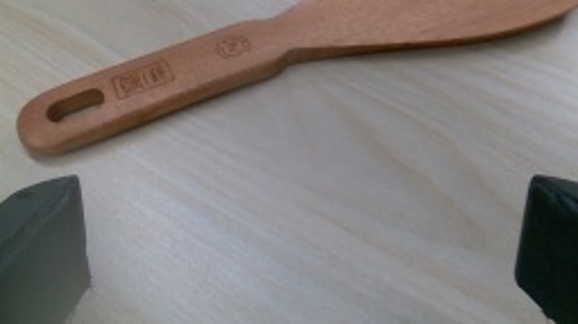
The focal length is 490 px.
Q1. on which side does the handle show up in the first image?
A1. Left

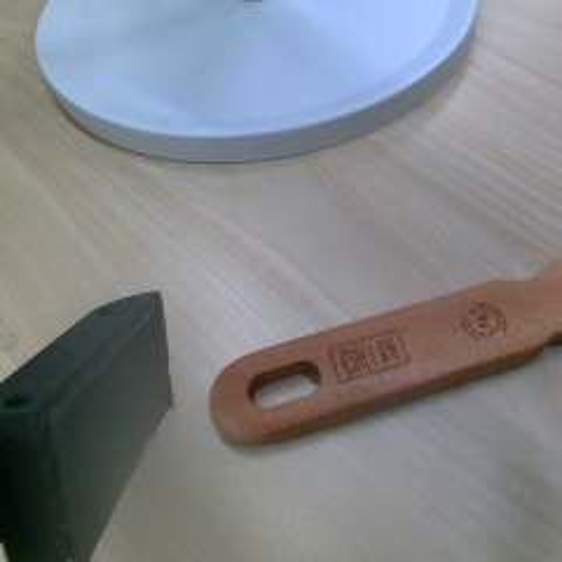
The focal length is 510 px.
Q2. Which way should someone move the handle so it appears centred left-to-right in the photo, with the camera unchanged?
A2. Left

